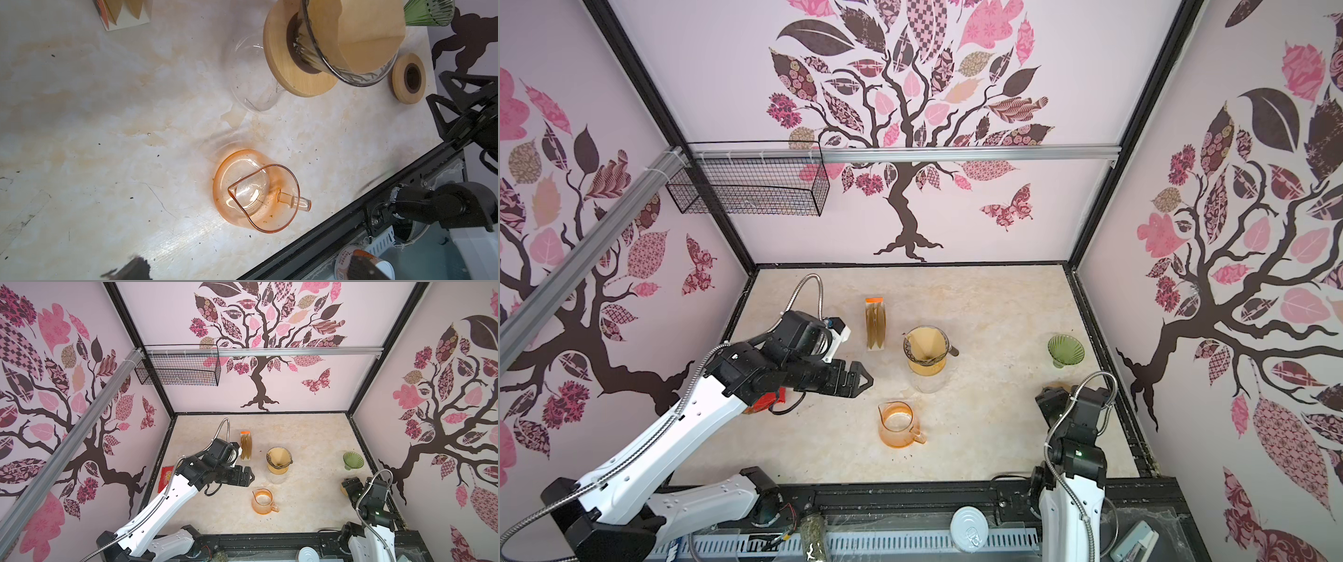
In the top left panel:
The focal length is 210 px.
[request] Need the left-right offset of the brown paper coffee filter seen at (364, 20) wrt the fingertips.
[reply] 11.0 cm right.
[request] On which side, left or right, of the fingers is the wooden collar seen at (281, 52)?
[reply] Right.
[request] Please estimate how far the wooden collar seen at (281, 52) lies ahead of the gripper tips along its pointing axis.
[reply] Approx. 16.1 cm.
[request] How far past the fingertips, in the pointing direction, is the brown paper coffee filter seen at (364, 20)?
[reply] Approx. 16.1 cm.
